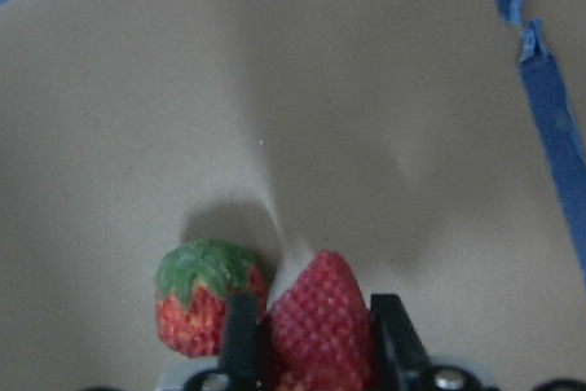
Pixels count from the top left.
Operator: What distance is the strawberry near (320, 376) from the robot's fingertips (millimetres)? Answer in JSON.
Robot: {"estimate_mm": 36}
